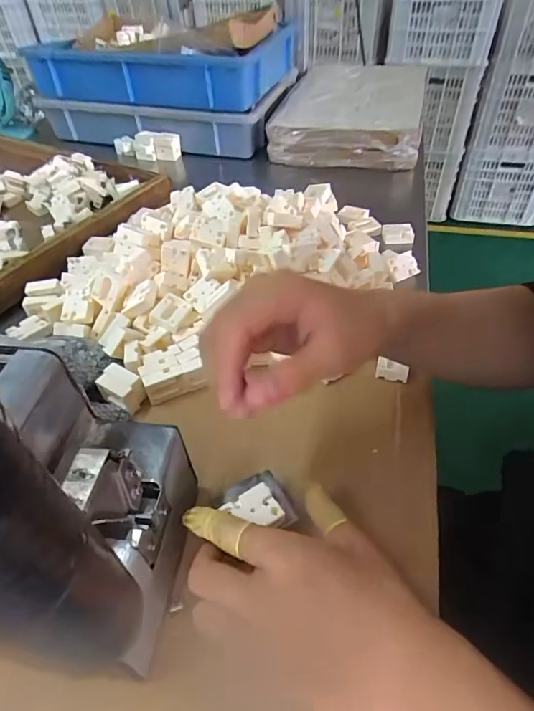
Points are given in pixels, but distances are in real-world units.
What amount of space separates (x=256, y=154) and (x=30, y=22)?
1.92m

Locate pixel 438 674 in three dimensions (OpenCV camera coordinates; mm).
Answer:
(76, 141, 194)

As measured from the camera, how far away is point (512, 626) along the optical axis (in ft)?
1.49

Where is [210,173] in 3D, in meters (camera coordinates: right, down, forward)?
(-0.106, -0.342, 0.831)

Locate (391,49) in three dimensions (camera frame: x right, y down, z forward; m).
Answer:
(0.429, -1.054, 1.524)

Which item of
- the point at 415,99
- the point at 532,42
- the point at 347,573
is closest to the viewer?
the point at 347,573

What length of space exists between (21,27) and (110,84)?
1805mm

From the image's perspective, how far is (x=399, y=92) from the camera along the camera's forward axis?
0.85 meters

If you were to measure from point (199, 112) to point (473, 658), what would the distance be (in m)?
0.80

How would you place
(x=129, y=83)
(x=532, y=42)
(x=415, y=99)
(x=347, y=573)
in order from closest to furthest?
(x=347, y=573)
(x=129, y=83)
(x=415, y=99)
(x=532, y=42)

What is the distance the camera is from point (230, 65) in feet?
2.24

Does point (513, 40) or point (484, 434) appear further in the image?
point (513, 40)

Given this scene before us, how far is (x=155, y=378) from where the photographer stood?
0.39 m

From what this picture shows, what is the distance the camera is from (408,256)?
0.50 meters

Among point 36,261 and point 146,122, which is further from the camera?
point 146,122

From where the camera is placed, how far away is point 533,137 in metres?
1.69

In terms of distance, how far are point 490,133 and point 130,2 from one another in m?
1.48

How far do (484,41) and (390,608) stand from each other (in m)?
1.80

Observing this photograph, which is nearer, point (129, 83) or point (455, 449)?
point (455, 449)

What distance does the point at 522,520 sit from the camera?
19.07 inches

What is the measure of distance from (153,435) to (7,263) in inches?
13.86

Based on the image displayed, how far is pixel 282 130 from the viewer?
0.72 meters

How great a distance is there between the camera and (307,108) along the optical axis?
2.585 feet
